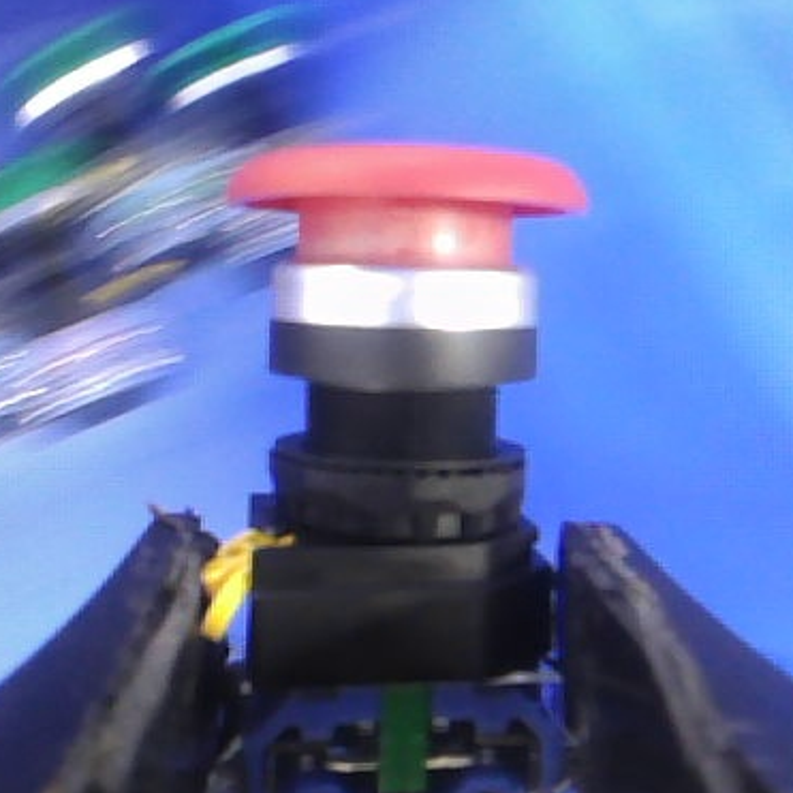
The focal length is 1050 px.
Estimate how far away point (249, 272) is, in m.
0.34
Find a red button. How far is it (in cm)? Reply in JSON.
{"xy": [407, 189], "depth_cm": 10.1}
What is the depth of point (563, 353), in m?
0.26
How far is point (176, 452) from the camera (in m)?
0.34
